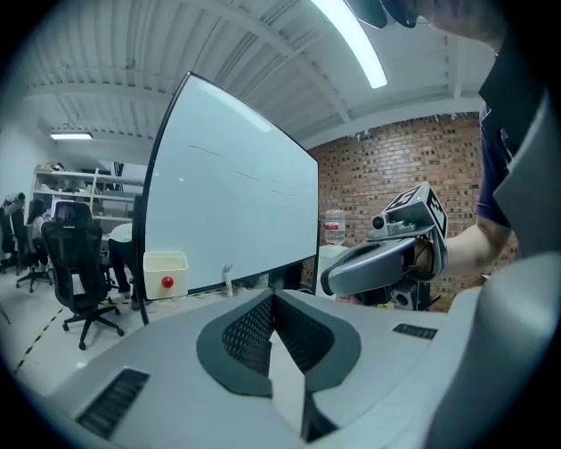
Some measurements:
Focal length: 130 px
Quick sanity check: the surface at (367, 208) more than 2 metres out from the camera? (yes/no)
no
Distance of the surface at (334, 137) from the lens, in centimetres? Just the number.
179.4
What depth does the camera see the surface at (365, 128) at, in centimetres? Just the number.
144.0
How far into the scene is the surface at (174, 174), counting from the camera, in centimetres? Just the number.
35.8
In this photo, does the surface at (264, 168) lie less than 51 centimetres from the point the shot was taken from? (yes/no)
no
